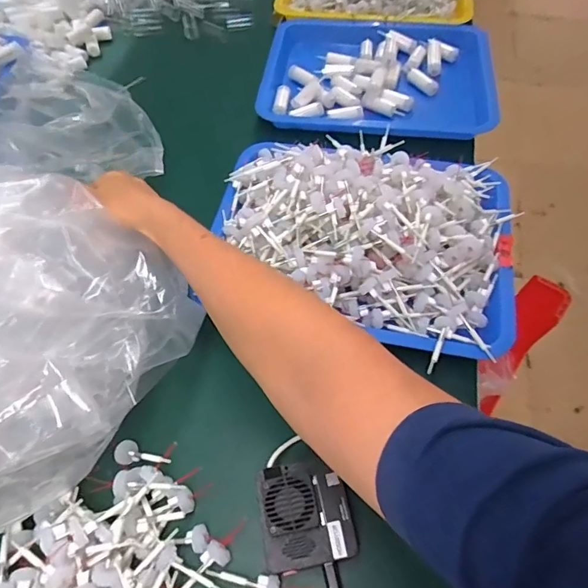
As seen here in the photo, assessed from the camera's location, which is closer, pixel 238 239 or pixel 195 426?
pixel 195 426

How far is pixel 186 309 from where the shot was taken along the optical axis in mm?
400

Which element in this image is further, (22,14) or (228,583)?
(22,14)

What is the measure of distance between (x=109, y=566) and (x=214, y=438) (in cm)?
13.8

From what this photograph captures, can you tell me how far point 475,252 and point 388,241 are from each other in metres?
0.09

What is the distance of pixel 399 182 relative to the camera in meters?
0.48

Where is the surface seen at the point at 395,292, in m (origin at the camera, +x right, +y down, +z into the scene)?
(0.100, -0.001, 0.448)

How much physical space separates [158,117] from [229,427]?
0.57 metres

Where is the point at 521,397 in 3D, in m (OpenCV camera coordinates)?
(0.649, 0.296, 1.288)

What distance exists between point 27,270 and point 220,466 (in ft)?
0.82

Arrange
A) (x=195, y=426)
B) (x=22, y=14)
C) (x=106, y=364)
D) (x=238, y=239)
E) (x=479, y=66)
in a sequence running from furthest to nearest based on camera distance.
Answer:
(x=22, y=14)
(x=479, y=66)
(x=238, y=239)
(x=195, y=426)
(x=106, y=364)

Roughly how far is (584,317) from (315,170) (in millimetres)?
1074

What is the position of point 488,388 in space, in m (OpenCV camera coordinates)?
(0.337, 0.164, 0.784)

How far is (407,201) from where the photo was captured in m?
0.46

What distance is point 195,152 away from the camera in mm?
781

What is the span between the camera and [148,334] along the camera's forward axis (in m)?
0.35

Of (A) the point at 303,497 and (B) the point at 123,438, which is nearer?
(A) the point at 303,497

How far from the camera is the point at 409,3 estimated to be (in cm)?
77.3

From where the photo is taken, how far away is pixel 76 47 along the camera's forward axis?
0.77 metres

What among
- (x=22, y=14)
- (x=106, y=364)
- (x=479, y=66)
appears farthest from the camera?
(x=22, y=14)

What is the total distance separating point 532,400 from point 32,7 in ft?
4.85

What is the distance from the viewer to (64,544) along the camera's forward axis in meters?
0.34

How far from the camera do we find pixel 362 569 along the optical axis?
0.36m
